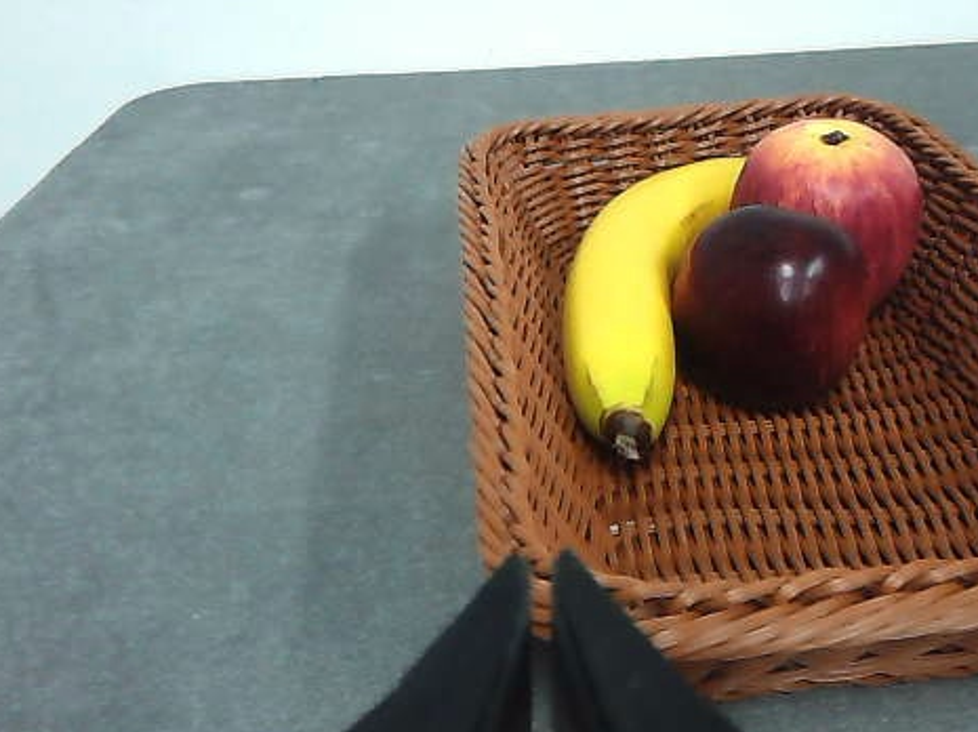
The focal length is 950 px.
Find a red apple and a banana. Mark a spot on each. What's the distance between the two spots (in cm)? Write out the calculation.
Red apple: at (836, 171), depth ≈ 33.5 cm
Banana: at (617, 293), depth ≈ 31.4 cm
Gap across the image ≈ 9.0 cm
Depth gap = 33.5 - 31.4 = 2.1 cm
Total distance = √(gap across the image² + depth gap²) = √(9.0² + 2.1²) = 9.2 cm
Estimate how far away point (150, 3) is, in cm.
67.6
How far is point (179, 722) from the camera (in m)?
0.244
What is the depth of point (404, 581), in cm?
28.1
